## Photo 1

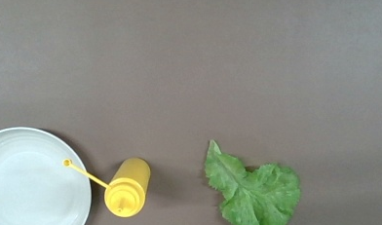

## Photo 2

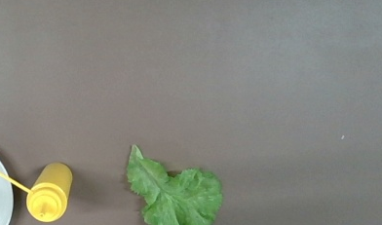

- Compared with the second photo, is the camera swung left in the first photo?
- yes
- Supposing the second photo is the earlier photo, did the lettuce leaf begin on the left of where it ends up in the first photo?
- yes
